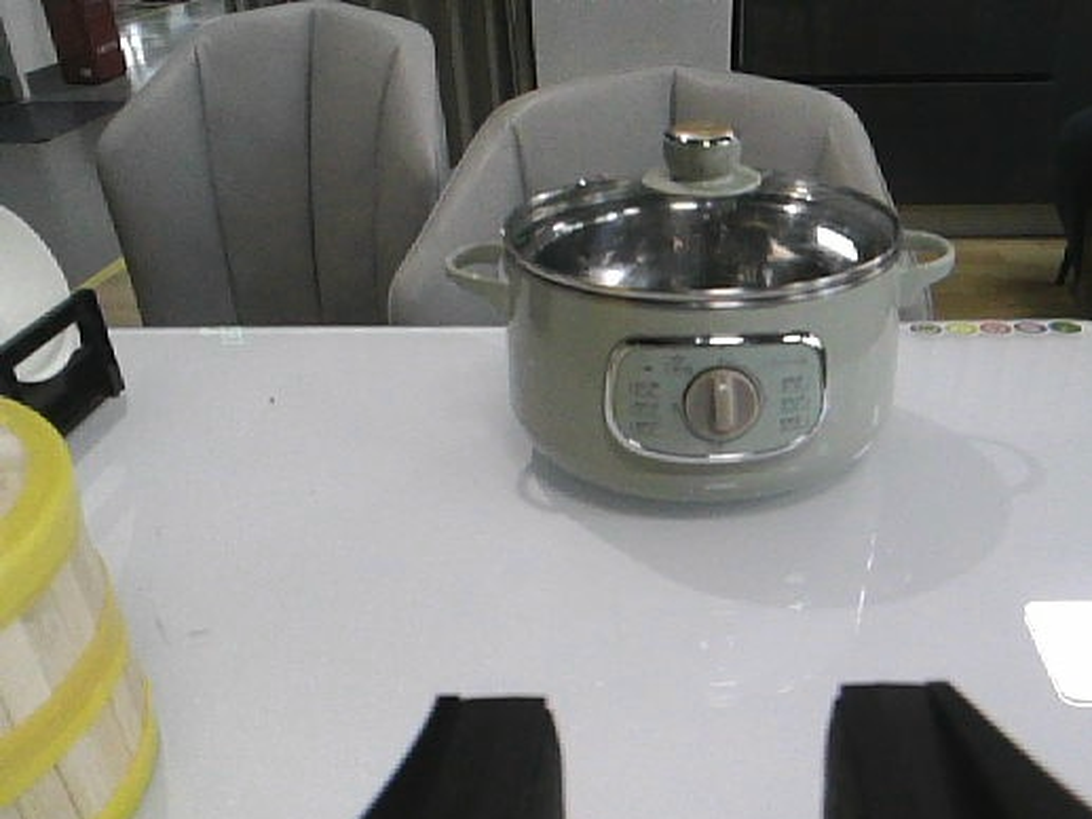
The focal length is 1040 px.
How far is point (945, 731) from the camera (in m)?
0.104
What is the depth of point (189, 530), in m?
0.606
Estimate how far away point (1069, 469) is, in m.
0.660
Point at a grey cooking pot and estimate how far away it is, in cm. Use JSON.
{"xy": [702, 307], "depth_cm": 53.3}
